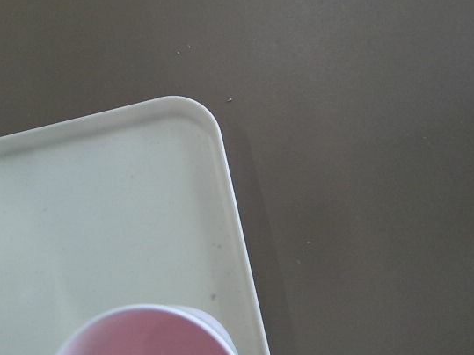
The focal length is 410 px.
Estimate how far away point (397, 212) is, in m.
0.254
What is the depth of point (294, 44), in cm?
28.4
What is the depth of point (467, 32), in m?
0.269
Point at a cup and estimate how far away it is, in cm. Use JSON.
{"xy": [146, 346], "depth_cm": 21.8}
